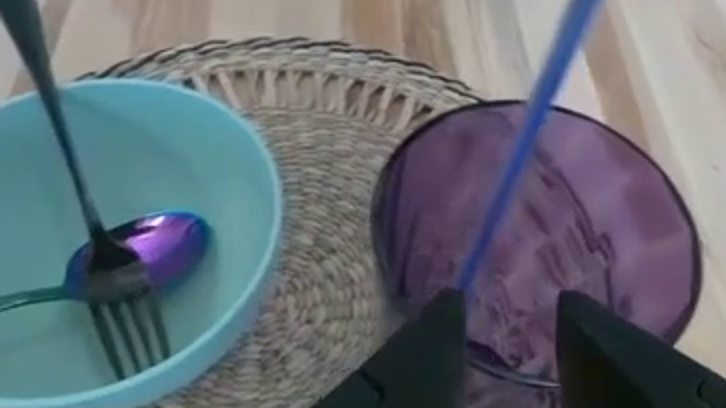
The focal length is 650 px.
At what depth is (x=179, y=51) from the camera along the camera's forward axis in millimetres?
434

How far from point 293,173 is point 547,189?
8.00 inches

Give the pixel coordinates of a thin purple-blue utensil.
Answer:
(531,123)

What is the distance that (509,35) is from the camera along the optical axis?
46.8 cm

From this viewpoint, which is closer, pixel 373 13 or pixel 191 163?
pixel 191 163

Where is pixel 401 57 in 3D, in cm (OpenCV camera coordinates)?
(2.8, -10.1, 44.7)

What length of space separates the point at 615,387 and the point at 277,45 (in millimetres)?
400

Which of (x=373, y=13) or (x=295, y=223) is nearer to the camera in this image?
(x=295, y=223)

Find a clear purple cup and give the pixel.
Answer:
(539, 251)

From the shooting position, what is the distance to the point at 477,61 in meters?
0.449

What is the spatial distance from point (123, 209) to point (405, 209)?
19.8cm

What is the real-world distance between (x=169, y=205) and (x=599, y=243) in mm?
223

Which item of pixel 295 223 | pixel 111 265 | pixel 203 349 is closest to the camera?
pixel 203 349

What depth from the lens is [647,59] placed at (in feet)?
1.505

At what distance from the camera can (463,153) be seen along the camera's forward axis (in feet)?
0.632

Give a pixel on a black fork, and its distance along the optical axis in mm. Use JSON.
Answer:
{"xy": [65, 143], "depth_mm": 299}

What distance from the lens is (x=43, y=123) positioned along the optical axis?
0.305 meters

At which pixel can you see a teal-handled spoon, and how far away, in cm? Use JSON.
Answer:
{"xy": [141, 251], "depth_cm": 30.4}

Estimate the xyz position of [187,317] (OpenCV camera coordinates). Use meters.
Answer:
(-0.079, 0.052, 0.307)

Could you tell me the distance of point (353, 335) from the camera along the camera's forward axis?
319 mm

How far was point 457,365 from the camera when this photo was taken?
8.0cm
